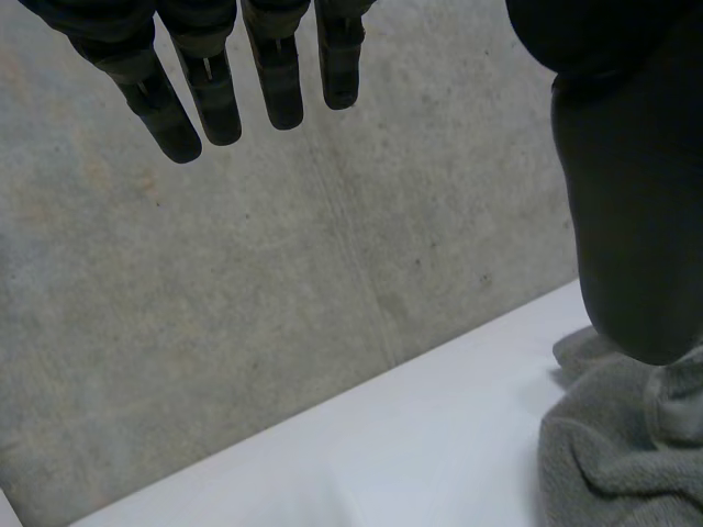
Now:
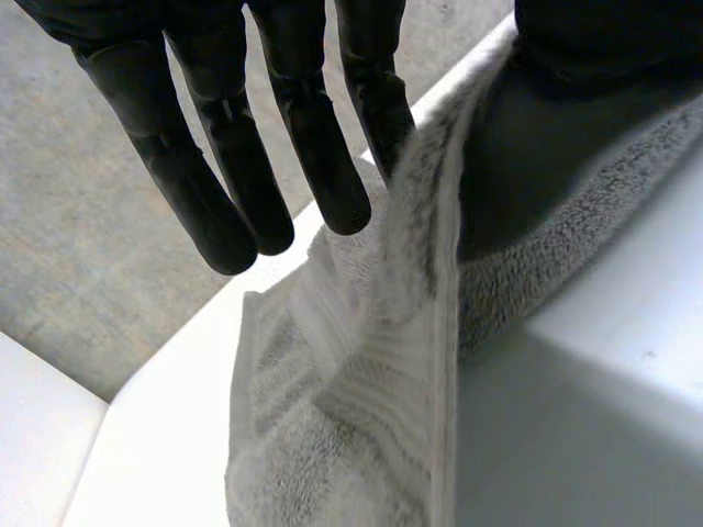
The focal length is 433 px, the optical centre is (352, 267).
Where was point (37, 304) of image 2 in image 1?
[23, 425]
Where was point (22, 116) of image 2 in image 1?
[100, 264]
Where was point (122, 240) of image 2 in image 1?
[129, 390]
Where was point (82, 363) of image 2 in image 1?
[32, 495]
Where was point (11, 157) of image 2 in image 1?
[73, 293]
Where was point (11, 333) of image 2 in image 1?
out of view
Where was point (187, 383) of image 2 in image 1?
out of view
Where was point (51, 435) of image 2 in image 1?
out of view
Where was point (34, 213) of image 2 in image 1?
[66, 344]
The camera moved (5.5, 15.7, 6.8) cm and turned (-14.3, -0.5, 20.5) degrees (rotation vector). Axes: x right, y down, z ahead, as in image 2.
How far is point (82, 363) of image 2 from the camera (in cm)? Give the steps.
Same point in image 1: (32, 495)
Lens distortion: small
Corrected for the turn = (32, 495) rotated by (14.3, 0.5, -20.5) degrees = (144, 454)
Disparity in y = 454 - 363 = 91 px
Pixels from centre = 454 - 267 = 187 px
Depth = (focal length * move down - pixels from centre * move ahead) / disparity = (433 * 15.7 - 187 * 6.8) / 91 = (6798.1 - 1271.6) / 91 = 5526.5 / 91 = 60.7 cm
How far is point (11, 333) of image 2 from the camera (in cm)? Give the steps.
Same point in image 1: out of view, so can't triangulate
Estimated depth: about 56.4 cm
